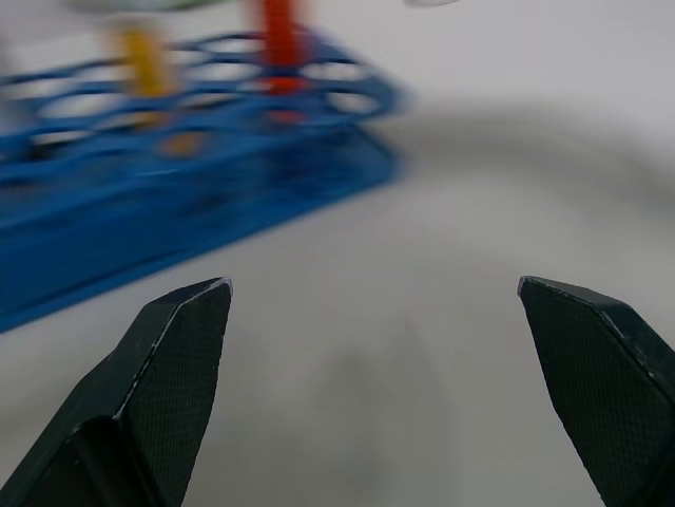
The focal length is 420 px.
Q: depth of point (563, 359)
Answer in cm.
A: 8.3 cm
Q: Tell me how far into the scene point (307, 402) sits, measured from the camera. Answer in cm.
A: 13.3 cm
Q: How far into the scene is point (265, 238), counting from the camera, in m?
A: 0.196 m
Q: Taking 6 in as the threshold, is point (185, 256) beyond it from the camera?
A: yes
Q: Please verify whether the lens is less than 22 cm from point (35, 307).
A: yes
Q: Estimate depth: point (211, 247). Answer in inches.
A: 7.5 in
